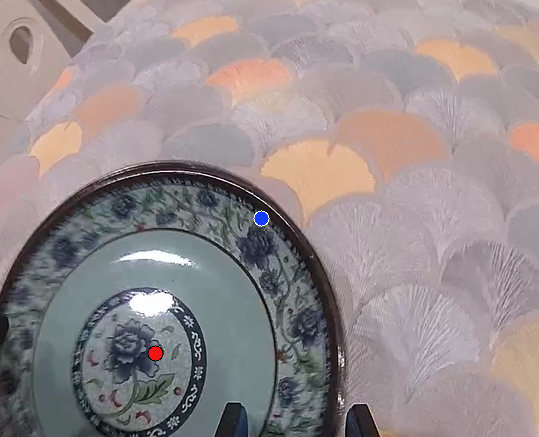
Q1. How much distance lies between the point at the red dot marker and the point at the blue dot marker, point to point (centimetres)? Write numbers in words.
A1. Seven centimetres.

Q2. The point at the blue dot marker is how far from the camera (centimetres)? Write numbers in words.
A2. Fifteen centimetres.

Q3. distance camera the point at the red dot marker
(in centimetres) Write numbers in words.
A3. Fourteen centimetres.

